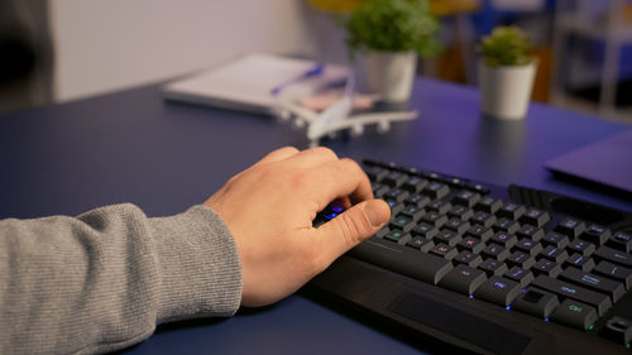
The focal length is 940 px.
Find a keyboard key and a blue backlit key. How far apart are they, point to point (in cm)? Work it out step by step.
Keyboard key: at (402, 259), depth ≈ 65.6 cm
Blue backlit key: at (574, 293), depth ≈ 61.3 cm
Gap in the image plane ≈ 11.0 cm
Depth gap = 65.6 − 61.3 = 4.3 cm
Distance = √(gap in the image plane² + depth gap²) = √(11.0² + 4.3²) = 11.8 cm
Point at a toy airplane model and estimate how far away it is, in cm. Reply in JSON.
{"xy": [335, 115], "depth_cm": 94.7}
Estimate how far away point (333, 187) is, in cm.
69.1
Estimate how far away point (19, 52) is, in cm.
145.5
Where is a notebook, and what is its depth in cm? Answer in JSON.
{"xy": [252, 82], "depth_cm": 107.5}
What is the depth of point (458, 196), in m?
0.721
